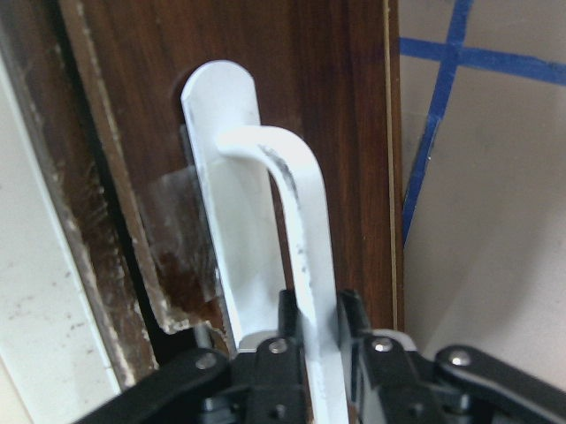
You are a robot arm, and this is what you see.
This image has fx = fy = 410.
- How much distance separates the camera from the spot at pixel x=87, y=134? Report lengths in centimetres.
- 12.1 centimetres.
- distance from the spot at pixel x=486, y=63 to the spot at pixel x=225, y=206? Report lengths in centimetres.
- 16.3 centimetres.
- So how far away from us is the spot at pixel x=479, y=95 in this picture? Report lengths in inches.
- 9.0 inches.
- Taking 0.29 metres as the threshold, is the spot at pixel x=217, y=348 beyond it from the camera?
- Nope.
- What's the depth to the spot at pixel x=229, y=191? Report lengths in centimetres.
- 15.7 centimetres.
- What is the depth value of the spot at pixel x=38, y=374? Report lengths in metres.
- 0.129 metres.
